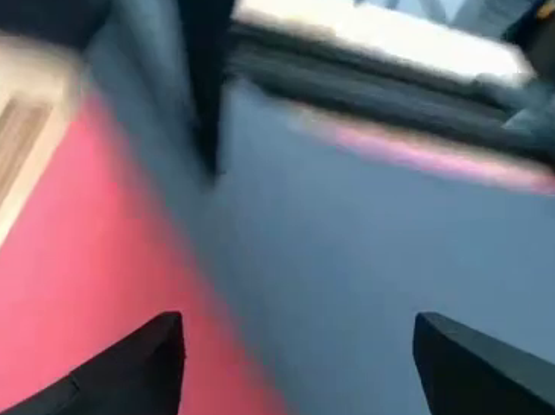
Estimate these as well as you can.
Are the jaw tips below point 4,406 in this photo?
no
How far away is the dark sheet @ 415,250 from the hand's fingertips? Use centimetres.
16.4
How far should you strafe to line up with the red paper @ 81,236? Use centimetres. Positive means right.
-8.7
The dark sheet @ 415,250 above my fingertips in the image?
yes
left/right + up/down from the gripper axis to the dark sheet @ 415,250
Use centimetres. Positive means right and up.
(7.0, -3.4)
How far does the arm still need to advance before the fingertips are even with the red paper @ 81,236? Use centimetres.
10.2
